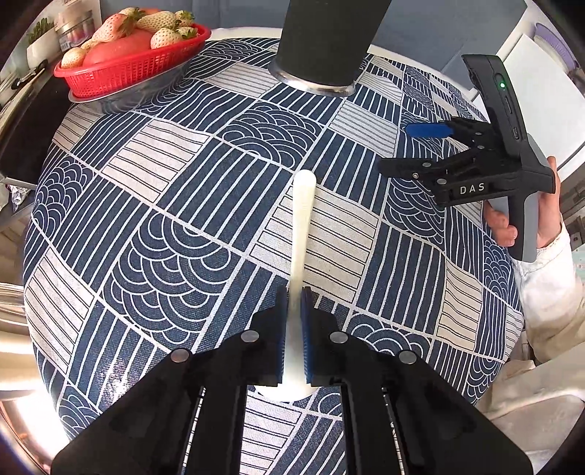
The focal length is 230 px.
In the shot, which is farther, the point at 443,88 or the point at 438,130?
the point at 443,88

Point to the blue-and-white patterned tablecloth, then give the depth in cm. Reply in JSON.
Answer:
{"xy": [175, 204], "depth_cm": 13.7}

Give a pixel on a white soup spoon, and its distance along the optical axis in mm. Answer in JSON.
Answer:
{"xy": [300, 234], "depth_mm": 146}

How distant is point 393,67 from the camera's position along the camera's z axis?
347 millimetres

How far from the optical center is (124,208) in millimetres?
126

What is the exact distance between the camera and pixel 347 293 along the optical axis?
0.139 metres

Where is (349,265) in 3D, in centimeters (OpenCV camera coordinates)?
(3.9, 1.8, 14.7)

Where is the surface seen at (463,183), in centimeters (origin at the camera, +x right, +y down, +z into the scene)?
(11.5, -3.6, 11.5)

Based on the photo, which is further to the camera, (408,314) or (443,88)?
(443,88)

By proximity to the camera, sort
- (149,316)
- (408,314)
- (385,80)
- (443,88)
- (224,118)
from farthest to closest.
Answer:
(443,88), (385,80), (224,118), (408,314), (149,316)

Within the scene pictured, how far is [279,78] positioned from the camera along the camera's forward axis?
0.217 m

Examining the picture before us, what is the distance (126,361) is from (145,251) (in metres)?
0.072

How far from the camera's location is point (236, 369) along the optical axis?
0.060 m

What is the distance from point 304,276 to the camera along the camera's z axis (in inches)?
5.38

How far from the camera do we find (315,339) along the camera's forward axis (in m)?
0.080

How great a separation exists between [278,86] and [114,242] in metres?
0.226

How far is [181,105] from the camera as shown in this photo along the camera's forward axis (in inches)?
6.83

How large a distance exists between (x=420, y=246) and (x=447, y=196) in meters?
0.056

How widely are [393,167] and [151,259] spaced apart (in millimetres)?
193
